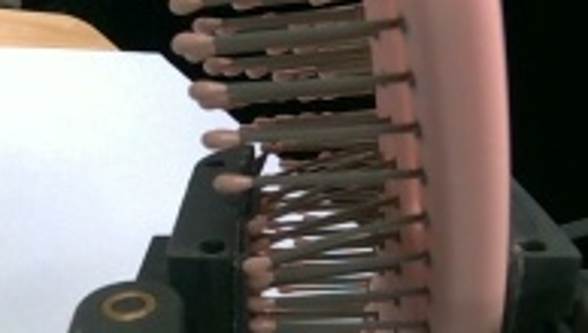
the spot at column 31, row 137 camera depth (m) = 0.38
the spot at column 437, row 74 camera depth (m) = 0.07
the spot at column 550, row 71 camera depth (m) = 1.04
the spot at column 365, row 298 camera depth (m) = 0.08
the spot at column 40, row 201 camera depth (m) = 0.34
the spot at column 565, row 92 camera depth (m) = 1.04
